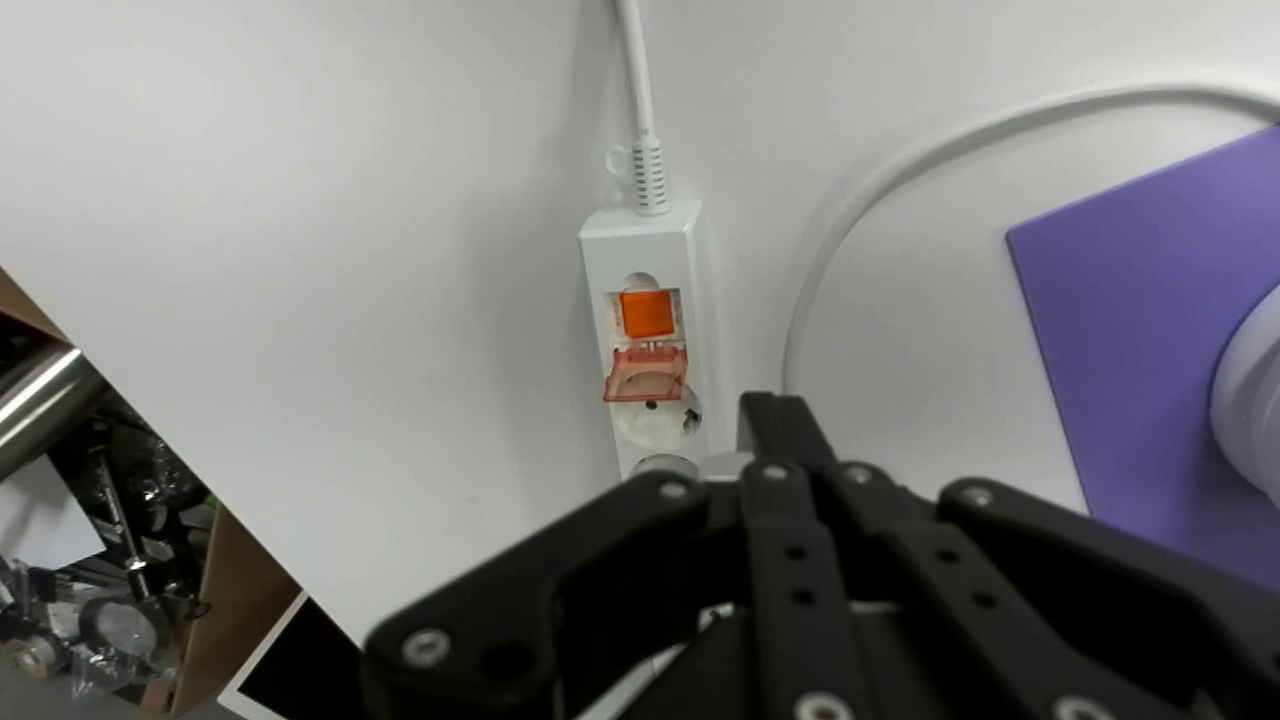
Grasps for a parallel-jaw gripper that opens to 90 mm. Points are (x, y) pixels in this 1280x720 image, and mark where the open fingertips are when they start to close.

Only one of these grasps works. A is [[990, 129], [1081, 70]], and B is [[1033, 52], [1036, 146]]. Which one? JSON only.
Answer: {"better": "B", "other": "slips"}

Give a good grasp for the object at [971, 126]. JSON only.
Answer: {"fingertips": [[1048, 60], [1053, 133]]}

